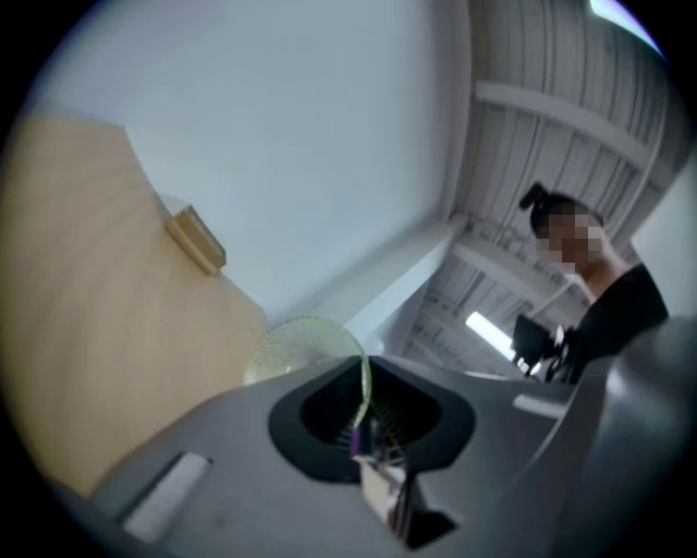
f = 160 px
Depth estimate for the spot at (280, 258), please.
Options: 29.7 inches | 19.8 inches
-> 29.7 inches
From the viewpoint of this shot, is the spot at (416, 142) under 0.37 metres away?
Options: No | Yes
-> No
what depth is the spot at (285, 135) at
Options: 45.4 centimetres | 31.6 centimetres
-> 45.4 centimetres
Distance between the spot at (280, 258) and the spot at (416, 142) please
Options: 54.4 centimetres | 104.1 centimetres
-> 104.1 centimetres
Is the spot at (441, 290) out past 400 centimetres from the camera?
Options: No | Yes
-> No
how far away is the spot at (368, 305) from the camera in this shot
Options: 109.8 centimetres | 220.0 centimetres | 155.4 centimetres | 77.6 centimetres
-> 109.8 centimetres
